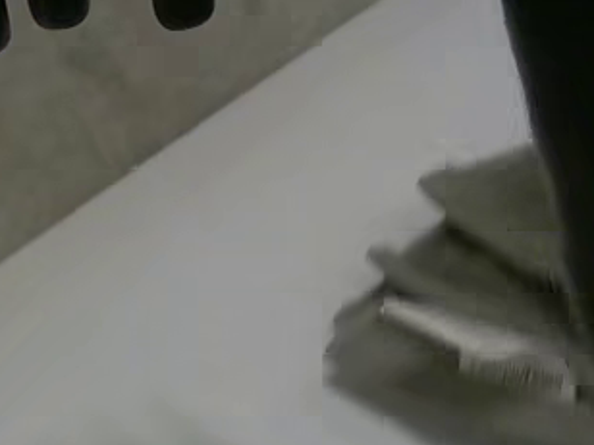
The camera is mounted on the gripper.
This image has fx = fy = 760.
lens-to-pixel column 386, row 157 distance (centimeters) = 50.2
pixel column 122, row 193 camera distance (centimeters) = 65.7
camera range to pixel column 265, row 104 (centimeters) = 70.6
pixel column 355, row 39 distance to camera (centimeters) = 77.4
pixel column 415, row 31 z distance from camera (centimeters) = 71.0
